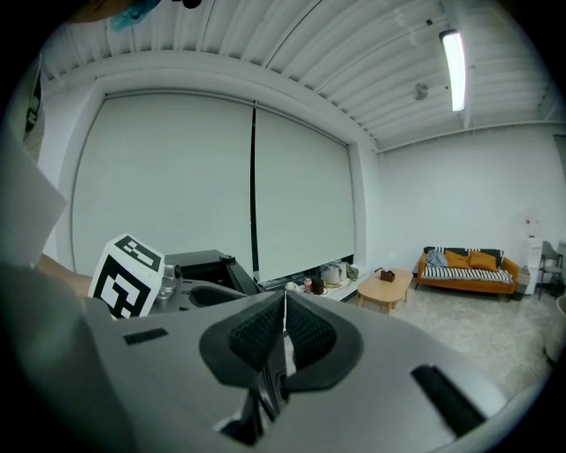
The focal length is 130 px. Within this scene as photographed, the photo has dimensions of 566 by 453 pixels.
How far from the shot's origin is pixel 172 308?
10.4cm

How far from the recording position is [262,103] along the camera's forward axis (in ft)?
4.015

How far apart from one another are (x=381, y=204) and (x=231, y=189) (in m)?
2.845

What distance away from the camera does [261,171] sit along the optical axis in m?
1.286

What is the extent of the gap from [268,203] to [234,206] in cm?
33.6

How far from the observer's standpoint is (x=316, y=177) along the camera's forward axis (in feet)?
5.588

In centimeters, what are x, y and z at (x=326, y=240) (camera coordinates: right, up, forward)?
(57.5, -19.9, 179.3)

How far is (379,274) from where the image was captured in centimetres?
154.6

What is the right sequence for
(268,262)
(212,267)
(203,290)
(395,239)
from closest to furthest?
(203,290) < (212,267) < (268,262) < (395,239)

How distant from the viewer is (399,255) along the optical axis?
2.326 m

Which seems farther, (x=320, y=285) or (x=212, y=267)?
(x=320, y=285)

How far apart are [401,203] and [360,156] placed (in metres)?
1.367

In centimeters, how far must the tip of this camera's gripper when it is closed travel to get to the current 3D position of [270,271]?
129.9

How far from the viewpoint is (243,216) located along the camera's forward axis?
1.209 m

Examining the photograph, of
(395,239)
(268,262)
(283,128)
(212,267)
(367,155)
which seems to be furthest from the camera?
(395,239)

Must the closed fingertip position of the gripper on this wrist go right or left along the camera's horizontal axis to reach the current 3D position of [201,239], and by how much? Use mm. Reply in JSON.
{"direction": "left", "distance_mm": 695}

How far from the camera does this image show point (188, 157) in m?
0.930

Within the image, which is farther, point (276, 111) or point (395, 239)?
point (395, 239)

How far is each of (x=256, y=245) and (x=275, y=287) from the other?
626 mm

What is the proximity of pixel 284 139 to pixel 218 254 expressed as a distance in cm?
147.3

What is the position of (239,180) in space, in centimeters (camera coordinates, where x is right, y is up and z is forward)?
(-43.3, 43.2, 118.4)

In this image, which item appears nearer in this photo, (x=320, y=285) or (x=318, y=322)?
(x=318, y=322)

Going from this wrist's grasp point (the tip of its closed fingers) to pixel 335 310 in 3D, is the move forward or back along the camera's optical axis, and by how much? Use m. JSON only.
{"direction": "back", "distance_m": 0.034}

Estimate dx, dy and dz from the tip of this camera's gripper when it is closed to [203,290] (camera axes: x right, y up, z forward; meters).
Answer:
(-0.115, -0.044, 0.064)

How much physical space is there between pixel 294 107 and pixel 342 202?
4.981 feet

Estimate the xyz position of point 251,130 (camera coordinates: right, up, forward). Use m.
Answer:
(-0.360, 1.023, 1.231)

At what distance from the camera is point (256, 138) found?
125.5 cm
